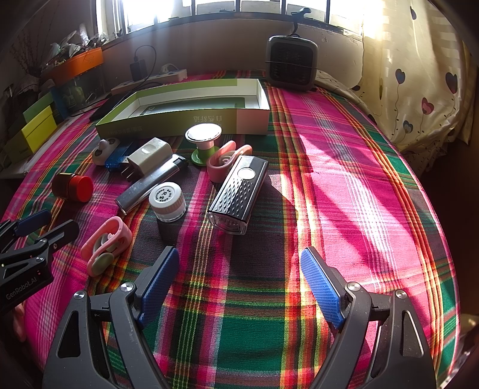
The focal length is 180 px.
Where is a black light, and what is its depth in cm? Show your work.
Position in the image: (239, 191)
Endpoints: (221, 186), (256, 198)
Apparent span = √((256 - 221)² + (198 - 186)²) = 37 px
True span ≈ 2.6 cm
Distance = focal length · true span / apparent span = 180 · 2.6 / 37 = 12.6 cm
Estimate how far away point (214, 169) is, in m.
0.150
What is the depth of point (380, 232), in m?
0.124
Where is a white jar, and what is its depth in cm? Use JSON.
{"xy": [168, 200], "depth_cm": 12.6}
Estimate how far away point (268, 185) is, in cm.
15.9
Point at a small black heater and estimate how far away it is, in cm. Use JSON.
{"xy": [292, 67], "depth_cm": 31.2}
